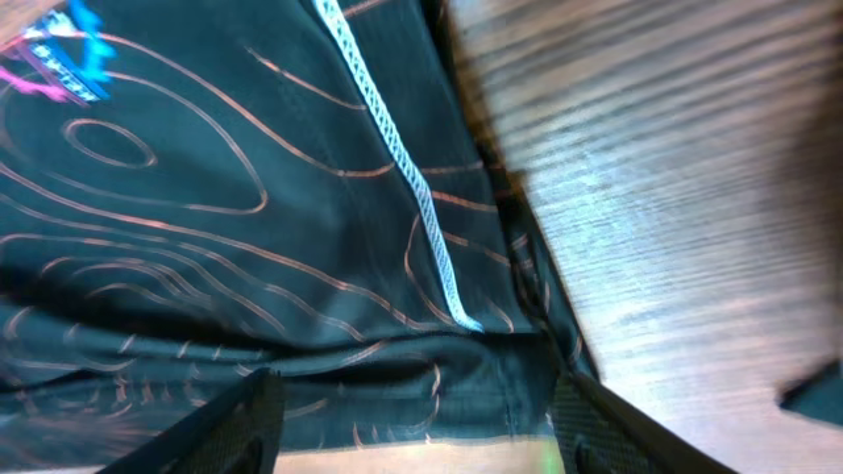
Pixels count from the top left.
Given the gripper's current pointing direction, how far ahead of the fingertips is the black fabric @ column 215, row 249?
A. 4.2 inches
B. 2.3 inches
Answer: B
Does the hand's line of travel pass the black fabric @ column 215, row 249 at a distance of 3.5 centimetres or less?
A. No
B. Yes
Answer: A
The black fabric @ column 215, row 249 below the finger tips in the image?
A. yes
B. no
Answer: B
